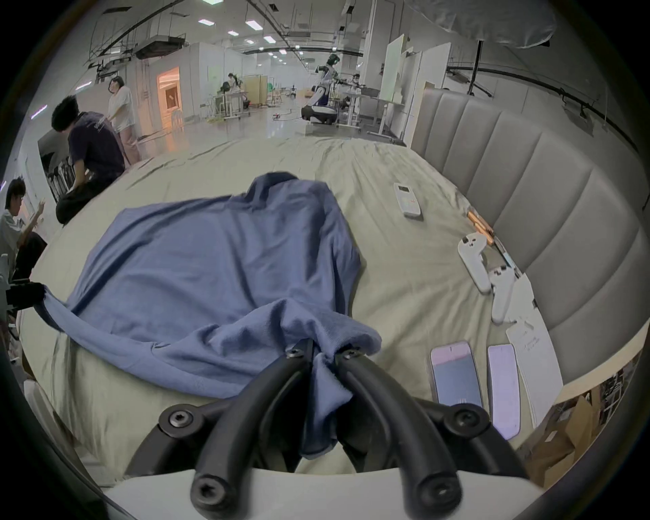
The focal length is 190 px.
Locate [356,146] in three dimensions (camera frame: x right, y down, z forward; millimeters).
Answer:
(135, -485, 720)

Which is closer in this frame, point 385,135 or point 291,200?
point 291,200

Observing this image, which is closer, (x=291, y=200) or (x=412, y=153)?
(x=291, y=200)

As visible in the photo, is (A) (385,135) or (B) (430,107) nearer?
(B) (430,107)

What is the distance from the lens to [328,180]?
1.547 feet

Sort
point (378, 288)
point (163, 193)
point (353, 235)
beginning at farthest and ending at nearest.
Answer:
point (163, 193) > point (353, 235) > point (378, 288)

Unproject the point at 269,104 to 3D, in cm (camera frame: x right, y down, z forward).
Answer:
(-180.1, -506.0, 471.0)

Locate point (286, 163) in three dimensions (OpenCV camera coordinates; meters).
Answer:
(-0.120, -0.299, 0.536)

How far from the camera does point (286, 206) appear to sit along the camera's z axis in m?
0.348

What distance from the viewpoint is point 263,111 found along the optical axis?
14.170 ft

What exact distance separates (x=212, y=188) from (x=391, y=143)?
131.37 inches

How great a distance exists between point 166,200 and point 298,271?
17.06 inches

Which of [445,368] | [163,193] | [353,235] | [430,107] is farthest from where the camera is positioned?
[430,107]

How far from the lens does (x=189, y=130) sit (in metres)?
3.417

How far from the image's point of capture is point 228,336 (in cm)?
15.9

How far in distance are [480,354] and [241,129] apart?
14.119 feet

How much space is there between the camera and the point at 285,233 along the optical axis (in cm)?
32.9

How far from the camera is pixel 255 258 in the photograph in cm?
28.8

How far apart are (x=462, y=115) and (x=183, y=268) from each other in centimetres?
88.1

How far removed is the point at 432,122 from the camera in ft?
1.921

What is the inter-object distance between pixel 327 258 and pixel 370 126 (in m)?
4.474

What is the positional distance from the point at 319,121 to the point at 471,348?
410.4 cm

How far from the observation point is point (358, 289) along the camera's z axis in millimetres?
269
